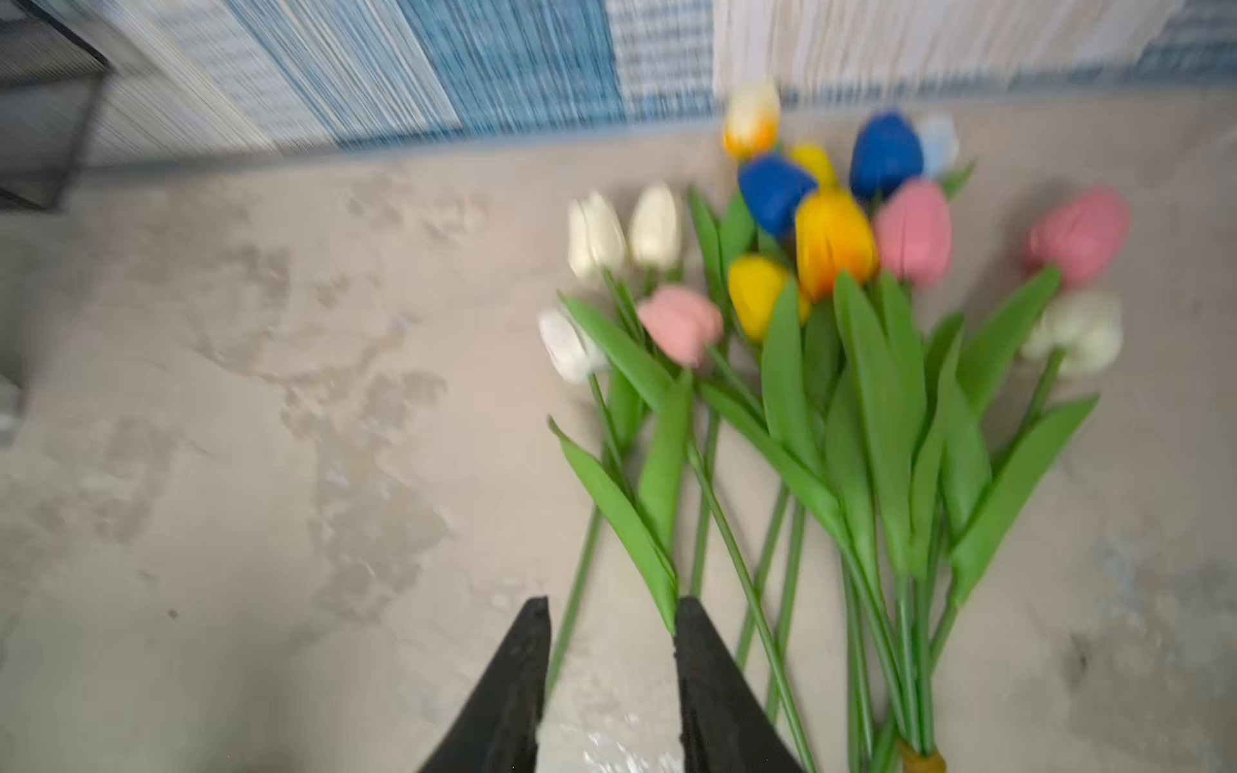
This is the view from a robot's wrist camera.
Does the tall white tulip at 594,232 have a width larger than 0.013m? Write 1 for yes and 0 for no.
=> 1
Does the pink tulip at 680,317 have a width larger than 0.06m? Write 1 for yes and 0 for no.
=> 0
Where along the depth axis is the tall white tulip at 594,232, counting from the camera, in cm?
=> 24
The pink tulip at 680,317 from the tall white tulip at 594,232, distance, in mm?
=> 68
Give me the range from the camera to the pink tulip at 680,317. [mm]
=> 224
